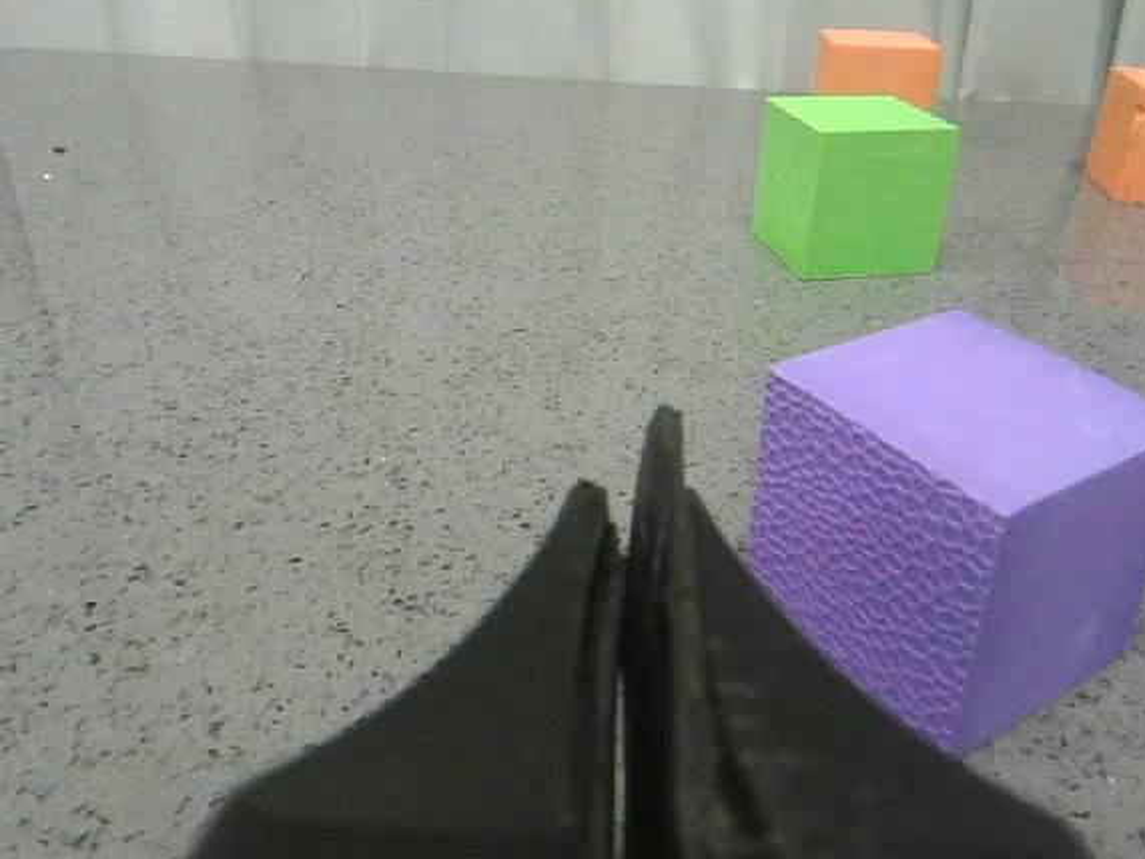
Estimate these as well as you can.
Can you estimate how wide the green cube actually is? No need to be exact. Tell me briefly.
Approximately 8cm.
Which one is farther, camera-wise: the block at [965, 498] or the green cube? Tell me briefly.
The green cube, I'd say.
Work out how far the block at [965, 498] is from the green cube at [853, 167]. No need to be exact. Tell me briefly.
About 24cm apart.
